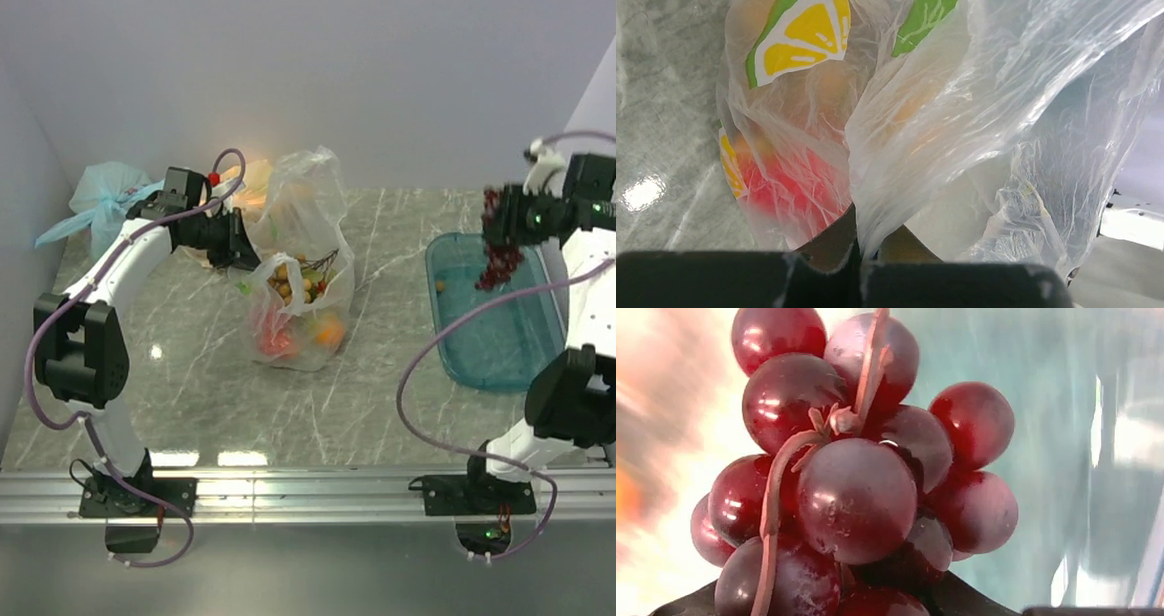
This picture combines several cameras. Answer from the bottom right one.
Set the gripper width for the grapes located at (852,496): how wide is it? The grapes located at (852,496) measures 22 mm across.
